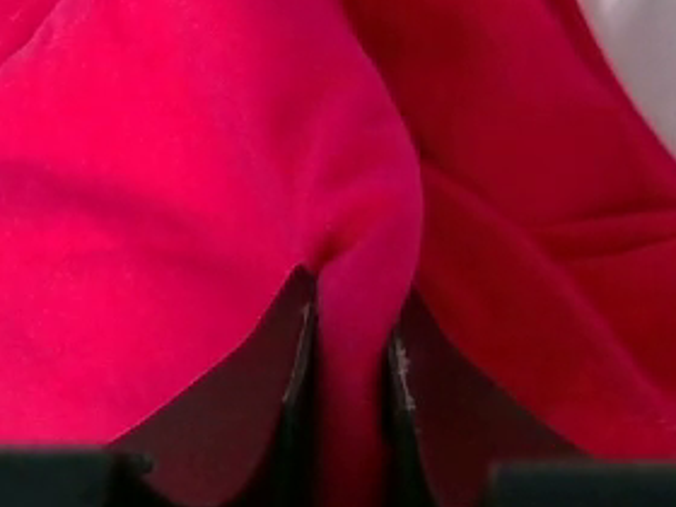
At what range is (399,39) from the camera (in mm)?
186

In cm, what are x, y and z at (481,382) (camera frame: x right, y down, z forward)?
(1.5, 1.3, 10.0)

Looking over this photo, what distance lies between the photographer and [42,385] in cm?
21.9

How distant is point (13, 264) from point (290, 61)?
9.3 cm

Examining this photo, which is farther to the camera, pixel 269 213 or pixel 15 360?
pixel 15 360

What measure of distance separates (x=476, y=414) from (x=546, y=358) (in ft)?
0.30

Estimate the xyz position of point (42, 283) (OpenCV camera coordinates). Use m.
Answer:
(-0.065, 0.006, 0.212)

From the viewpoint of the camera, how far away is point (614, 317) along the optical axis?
0.18 metres

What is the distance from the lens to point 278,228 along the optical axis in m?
0.18

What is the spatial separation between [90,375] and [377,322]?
11.2 centimetres

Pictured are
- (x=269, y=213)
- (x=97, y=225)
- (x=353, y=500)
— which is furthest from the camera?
(x=97, y=225)

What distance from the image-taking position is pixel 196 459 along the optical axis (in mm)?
79

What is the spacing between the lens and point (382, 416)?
110mm

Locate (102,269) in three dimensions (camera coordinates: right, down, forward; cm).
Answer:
(-5.0, 0.3, 20.5)

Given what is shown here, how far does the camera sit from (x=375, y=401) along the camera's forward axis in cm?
11.1

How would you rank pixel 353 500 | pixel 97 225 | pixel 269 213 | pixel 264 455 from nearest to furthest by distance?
1. pixel 264 455
2. pixel 353 500
3. pixel 269 213
4. pixel 97 225

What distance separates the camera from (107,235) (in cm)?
20.2

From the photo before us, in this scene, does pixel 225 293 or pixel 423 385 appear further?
pixel 225 293

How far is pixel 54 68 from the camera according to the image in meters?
0.20

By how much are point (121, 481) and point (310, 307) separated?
0.09 meters

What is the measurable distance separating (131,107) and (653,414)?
0.12 meters

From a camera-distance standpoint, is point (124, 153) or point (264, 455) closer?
point (264, 455)

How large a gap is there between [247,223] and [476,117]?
0.05 m
